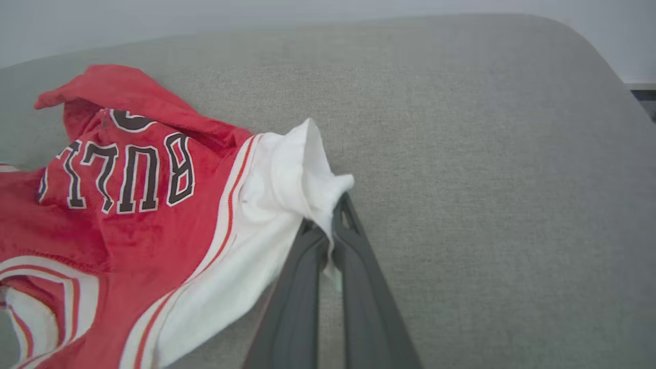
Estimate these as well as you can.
pixel column 169, row 143 camera distance (millimeters): 215
pixel column 150, row 225 observed depth (millimeters): 196
depth at pixel column 512, row 37 (millimeters): 306
viewer distance to pixel column 50, row 72 (millimeters): 386
range pixel column 182, row 190 to pixel column 150, row 225 (millimeters): 36
true distance pixel column 169, row 143 to pixel column 57, row 269 (millimeters): 122
